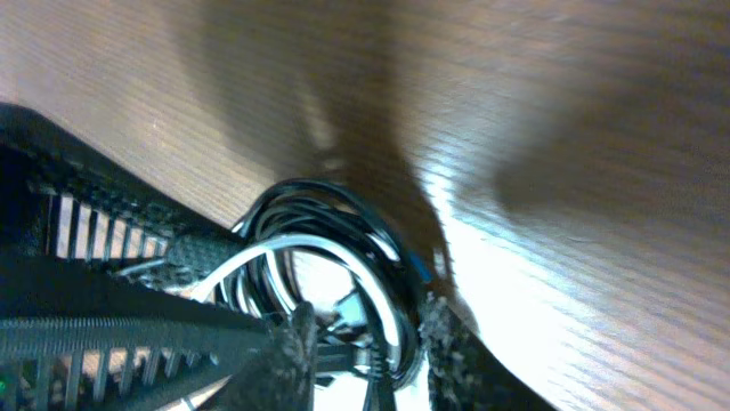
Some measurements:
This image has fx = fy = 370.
Q: Give me the depth of pixel <601, 367>.
A: 11.3 cm
Q: Need depth of pixel <589, 74> from the camera.
A: 9.8 cm
Q: Estimate the distance that separates pixel <635, 152> and pixel <649, 393>.
A: 7.2 cm
